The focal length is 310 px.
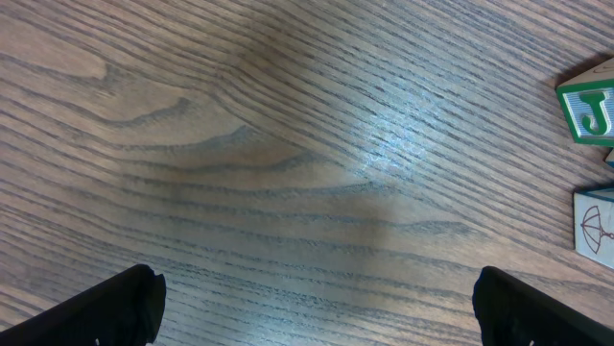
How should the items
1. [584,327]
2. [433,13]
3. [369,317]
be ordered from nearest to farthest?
[584,327] < [433,13] < [369,317]

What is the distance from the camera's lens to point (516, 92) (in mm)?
143

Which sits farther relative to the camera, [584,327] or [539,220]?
[539,220]

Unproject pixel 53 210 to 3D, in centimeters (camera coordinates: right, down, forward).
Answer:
(-12.6, 1.8, 15.2)

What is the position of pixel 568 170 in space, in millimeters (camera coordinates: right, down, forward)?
(125, -1, 149)

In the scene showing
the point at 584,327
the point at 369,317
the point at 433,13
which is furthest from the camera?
the point at 369,317

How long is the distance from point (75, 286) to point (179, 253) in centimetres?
5.8

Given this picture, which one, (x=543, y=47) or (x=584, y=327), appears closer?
(x=584, y=327)

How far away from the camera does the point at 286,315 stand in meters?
0.160

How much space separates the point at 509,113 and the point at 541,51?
0.100 feet

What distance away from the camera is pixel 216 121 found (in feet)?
0.477

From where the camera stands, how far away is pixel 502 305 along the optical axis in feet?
0.263

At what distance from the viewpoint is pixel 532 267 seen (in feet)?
0.511

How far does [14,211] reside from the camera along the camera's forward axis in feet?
0.499

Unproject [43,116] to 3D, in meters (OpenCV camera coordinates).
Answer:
(-0.125, -0.027, 0.145)

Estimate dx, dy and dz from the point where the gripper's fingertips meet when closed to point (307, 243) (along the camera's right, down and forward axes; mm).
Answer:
(1, 1, 59)

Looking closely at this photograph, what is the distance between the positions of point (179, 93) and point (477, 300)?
0.143 meters

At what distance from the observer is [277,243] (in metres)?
0.154

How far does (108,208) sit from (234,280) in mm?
71

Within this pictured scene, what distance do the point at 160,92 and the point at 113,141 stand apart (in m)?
0.033

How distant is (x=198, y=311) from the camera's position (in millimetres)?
160

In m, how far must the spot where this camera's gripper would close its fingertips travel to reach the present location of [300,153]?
0.068

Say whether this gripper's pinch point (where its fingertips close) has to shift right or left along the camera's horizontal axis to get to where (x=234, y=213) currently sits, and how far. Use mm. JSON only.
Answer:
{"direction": "left", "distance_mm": 35}

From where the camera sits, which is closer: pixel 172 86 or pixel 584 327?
pixel 584 327

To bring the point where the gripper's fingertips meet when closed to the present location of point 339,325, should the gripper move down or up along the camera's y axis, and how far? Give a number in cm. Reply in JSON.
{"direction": "down", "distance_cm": 4.5}

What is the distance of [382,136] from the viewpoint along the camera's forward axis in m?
0.146

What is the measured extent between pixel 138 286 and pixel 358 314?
0.112 meters
